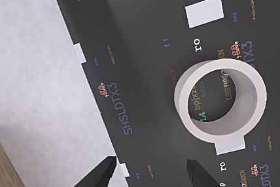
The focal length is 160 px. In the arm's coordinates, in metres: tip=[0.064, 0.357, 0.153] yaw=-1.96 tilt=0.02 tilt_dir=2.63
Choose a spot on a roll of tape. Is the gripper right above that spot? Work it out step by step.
Roll of tape: at (241, 109)
Going straight down, the gripper lands at: (152, 133)
Offset right in the image ≈ 0.111 m
Offset up in the image ≈ 0.049 m
Image right, in the arm's axes = (cos(yaw), sin(yaw)) = (cos(-1.96), sin(-1.96)) = (-0.379, -0.925)
Image up, in the arm's axes = (-sin(yaw), cos(yaw)) = (0.925, -0.379)
Move = offset right * image right + offset up * image up = 0.111 * (-0.379, -0.925) + 0.049 * (0.925, -0.379) = (0.003, -0.121) m
Goal = tip + move = (0.064, 0.357) + (0.003, -0.121) = (0.067, 0.236) m
Distance to move = sqrt(0.003^2 + (-0.121)^2) = 0.121 m
Lined up (within 0.02 m)? 0.121 >= 0.02, so no
